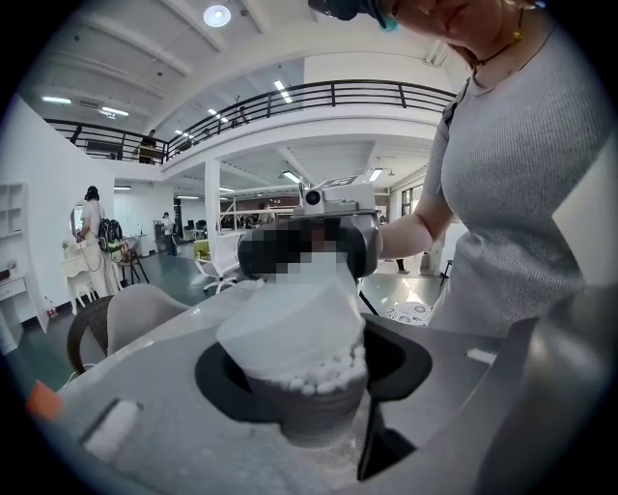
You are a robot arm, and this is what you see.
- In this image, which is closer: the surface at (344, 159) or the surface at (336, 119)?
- The surface at (336, 119)
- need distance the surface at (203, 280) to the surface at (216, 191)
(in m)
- 1.94 m
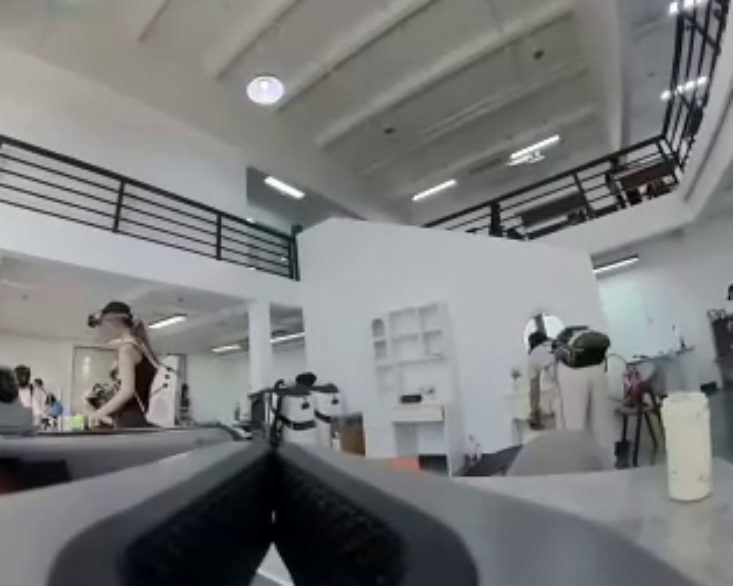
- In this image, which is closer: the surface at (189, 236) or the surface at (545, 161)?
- The surface at (189, 236)
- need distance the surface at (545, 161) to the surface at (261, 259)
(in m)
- 7.36 m
